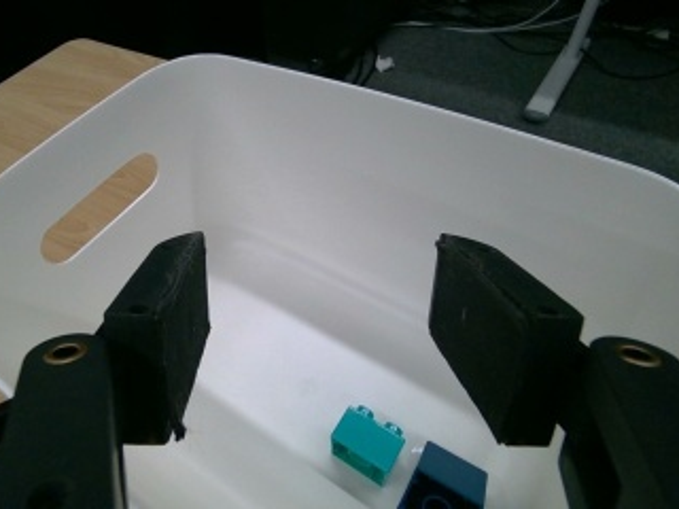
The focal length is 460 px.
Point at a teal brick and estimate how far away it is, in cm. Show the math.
Pixel: (366, 440)
Edge pixels: (335, 425), (396, 460)
Apparent size = sqrt((396 - 335)^2 + (460 - 425)^2) = 70 px
Actual size: about 3.3 cm
Depth = focal length * actual size / apparent size = 460 * 3.3 / 70 = 21.7 cm
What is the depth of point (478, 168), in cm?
20.2
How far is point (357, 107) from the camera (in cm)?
21.9
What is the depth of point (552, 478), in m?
0.217
